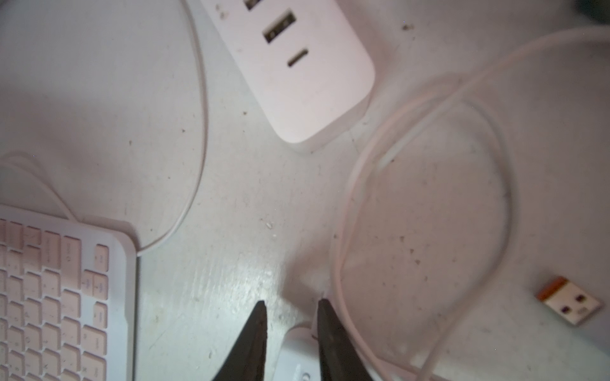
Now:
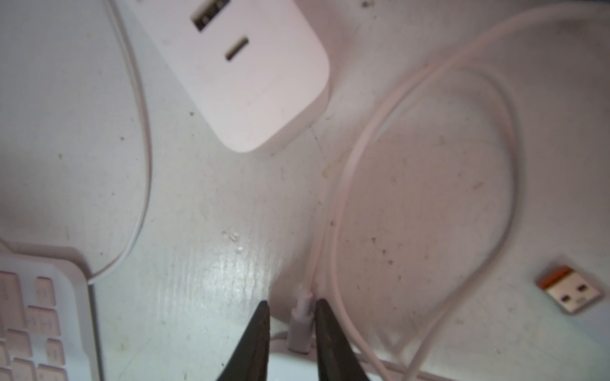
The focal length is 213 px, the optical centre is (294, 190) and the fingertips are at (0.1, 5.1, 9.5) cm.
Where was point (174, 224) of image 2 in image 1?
[218, 208]
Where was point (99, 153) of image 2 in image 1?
[162, 142]
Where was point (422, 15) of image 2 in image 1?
[459, 38]
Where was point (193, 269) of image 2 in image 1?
[230, 251]
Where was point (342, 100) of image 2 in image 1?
[379, 108]
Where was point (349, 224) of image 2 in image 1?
[380, 222]
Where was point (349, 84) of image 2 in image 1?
[387, 94]
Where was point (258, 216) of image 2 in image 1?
[294, 207]
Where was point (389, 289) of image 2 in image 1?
[414, 289]
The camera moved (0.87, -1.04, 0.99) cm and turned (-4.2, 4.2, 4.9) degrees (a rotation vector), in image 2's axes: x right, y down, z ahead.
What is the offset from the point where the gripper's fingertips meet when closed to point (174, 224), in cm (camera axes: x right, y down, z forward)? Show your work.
In image 1: (218, 208)
Lens distortion: small
Corrected for the turn = (218, 208) rotated by (4.2, -4.2, -4.9) degrees = (202, 200)
Parallax in x = 202 - 174 = 28 px
Pixels from centre = 202 - 294 = -92 px
Depth = (focal length * move right - pixels from centre * move ahead) / parallax = (213 * 0.87 - (-92) * 0.99) / 28 = (185.31 - (-91.08)) / 28 = 276.39 / 28 = 9.9 cm
Right of the camera = (x - centre x) * depth / focal length = (174 - 294) * 9.9 / 213 = -5.6 cm
Down from the camera = (y - centre y) * depth / focal length = (224 - 190) * 9.9 / 213 = 1.6 cm
Offset = (right, down, depth) - fingertips = (-5.6, 1.6, 9.9) - (0.1, 5.1, 9.5) = (-5.7, -3.5, 0.4) cm
Between the fingers? no
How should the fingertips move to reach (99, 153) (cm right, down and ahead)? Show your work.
In image 1: (162, 142)
Lens distortion: small
Corrected for the turn = (162, 142) rotated by (4.2, -4.2, -4.9) degrees = (132, 135)
Parallax in x = 132 - 99 = 33 px
Pixels from centre = 132 - 294 = -162 px
Depth = (focal length * move right - pixels from centre * move ahead) / parallax = (213 * 0.87 - (-162) * 0.99) / 33 = (185.31 - (-160.38)) / 33 = 345.69 / 33 = 10.5 cm
Right of the camera = (x - centre x) * depth / focal length = (99 - 294) * 10.5 / 213 = -9.6 cm
Down from the camera = (y - centre y) * depth / focal length = (153 - 190) * 10.5 / 213 = -1.8 cm
Offset = (right, down, depth) - fingertips = (-9.6, -1.8, 10.5) - (0.1, 5.1, 9.5) = (-9.7, -6.9, 1.0) cm
Between the fingers? no
